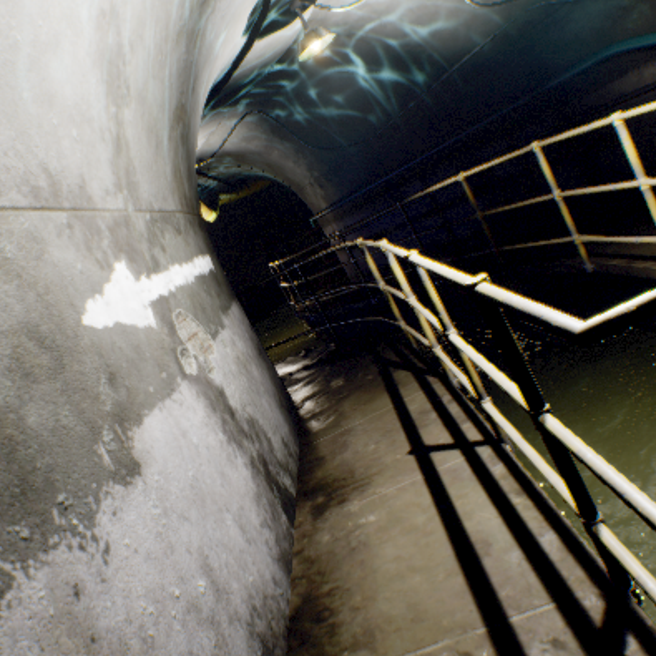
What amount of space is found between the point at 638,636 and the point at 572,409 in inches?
141

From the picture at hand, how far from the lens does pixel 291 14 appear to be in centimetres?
619

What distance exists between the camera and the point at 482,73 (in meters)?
7.35

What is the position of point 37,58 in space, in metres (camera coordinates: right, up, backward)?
(-1.20, 1.10, -2.08)

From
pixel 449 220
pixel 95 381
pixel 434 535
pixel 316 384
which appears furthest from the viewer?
pixel 449 220

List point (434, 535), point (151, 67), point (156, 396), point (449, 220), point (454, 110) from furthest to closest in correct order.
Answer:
point (449, 220) → point (454, 110) → point (151, 67) → point (434, 535) → point (156, 396)

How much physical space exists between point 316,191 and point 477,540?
8.95 m

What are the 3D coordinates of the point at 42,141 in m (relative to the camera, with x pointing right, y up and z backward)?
(-1.19, 0.77, -2.08)

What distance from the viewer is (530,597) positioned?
2.17 metres

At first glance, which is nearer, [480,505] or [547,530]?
[547,530]

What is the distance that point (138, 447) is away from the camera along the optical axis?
6.57ft

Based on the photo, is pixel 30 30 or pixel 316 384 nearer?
pixel 30 30

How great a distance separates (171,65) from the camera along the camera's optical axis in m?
3.96

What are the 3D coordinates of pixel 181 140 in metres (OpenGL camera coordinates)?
(-1.32, 1.65, -4.64)

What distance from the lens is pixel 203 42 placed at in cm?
467

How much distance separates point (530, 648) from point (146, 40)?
378 centimetres

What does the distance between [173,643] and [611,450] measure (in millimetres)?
3845

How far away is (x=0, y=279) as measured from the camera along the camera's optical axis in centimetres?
157

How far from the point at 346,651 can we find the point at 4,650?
163 cm

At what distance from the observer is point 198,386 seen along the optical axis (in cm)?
298

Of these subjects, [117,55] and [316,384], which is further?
[316,384]

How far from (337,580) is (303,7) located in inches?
238

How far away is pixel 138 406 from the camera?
2161mm
